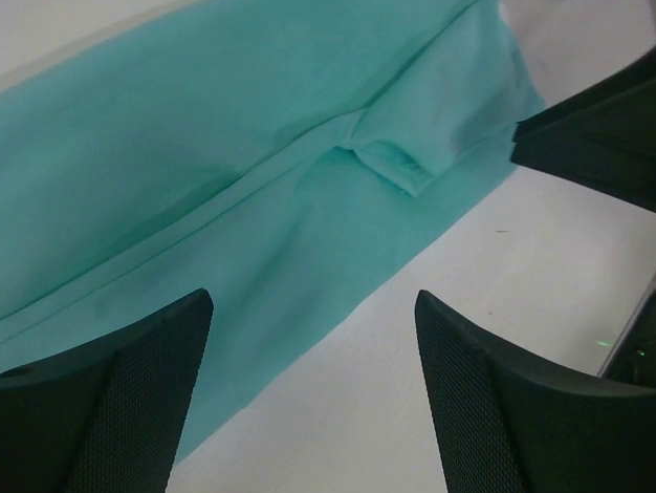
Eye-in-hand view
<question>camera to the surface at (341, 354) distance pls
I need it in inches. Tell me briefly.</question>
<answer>It's roughly 10.8 inches from the lens.</answer>
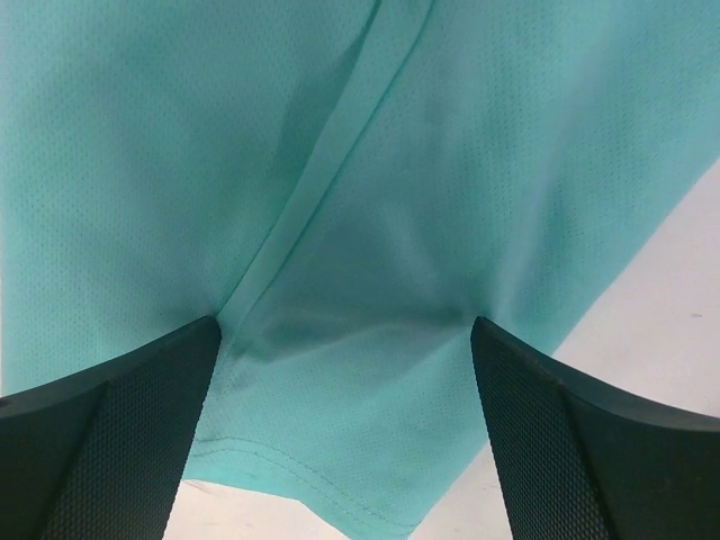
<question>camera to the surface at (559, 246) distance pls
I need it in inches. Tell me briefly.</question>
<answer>It's roughly 5.7 inches from the lens.</answer>
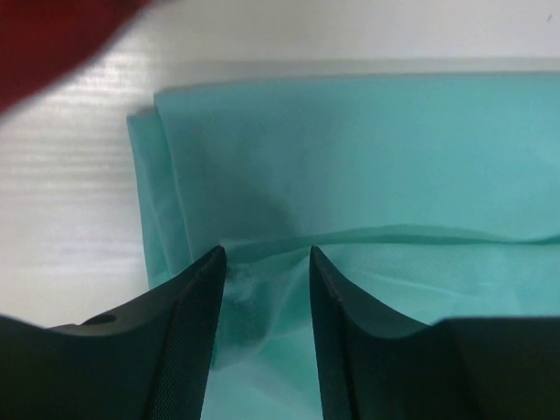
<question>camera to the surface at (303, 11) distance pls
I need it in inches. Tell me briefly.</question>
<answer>It's roughly 4.9 inches from the lens.</answer>
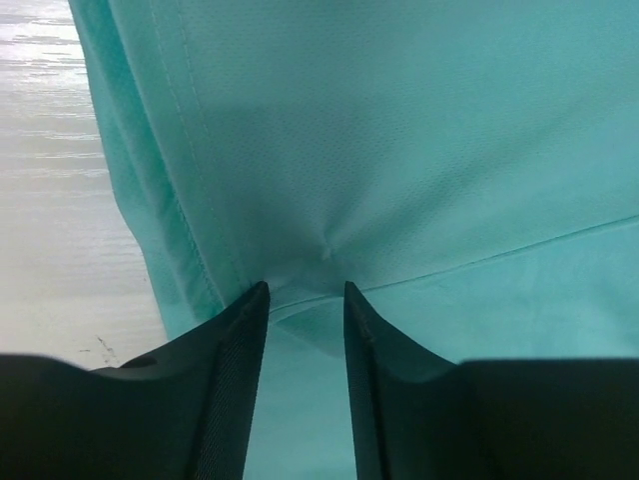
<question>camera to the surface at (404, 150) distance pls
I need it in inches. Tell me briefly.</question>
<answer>It's roughly 5.3 inches from the lens.</answer>
